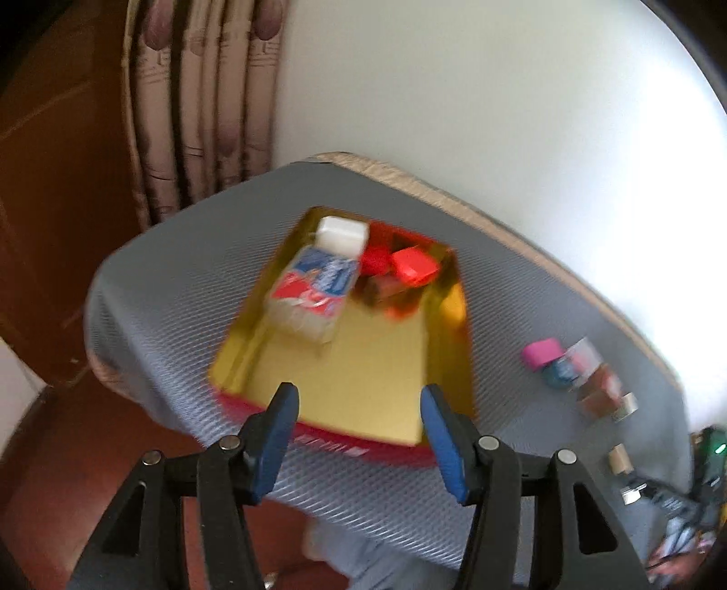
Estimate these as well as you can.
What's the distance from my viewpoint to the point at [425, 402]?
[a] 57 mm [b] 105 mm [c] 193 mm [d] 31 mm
b
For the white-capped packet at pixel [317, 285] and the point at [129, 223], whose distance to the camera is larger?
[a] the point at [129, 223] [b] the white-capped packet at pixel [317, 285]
a
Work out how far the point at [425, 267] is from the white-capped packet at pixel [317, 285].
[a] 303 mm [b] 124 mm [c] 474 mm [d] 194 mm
b
